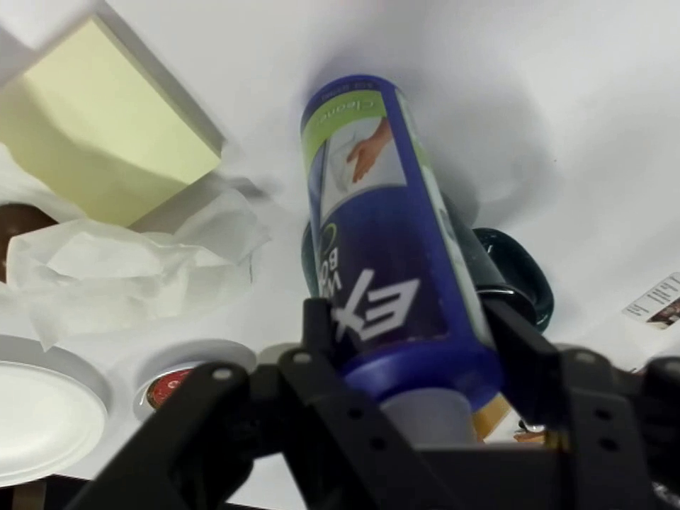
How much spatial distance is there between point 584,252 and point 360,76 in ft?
0.788

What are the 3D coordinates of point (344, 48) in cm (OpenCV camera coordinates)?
(0.2, -8.7, 22.1)

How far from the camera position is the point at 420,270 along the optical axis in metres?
0.149

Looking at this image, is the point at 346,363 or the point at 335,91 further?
the point at 335,91

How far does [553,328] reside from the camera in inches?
17.62

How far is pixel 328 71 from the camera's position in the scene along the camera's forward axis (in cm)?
22.6

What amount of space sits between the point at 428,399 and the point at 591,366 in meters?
0.039

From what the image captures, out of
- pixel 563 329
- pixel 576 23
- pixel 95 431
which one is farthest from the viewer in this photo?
pixel 563 329

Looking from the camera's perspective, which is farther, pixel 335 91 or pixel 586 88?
pixel 586 88

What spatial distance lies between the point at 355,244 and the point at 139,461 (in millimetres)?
94

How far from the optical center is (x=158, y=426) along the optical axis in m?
0.097

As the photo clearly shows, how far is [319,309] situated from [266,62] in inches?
4.60

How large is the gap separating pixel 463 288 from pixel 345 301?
0.111ft

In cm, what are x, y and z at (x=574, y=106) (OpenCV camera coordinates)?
(12.2, -7.8, 28.1)

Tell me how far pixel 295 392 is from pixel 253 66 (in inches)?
5.99

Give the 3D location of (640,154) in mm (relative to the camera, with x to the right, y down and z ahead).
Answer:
(179, -60, 322)

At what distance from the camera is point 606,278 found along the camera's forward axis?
0.413 meters

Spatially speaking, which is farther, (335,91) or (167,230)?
(167,230)

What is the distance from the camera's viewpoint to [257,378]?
0.405 ft

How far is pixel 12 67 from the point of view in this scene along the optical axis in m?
0.189

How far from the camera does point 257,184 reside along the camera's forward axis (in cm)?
25.7

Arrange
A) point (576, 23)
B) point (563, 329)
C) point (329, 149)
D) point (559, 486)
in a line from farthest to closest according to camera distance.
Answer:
1. point (563, 329)
2. point (576, 23)
3. point (329, 149)
4. point (559, 486)

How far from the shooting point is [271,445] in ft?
0.384
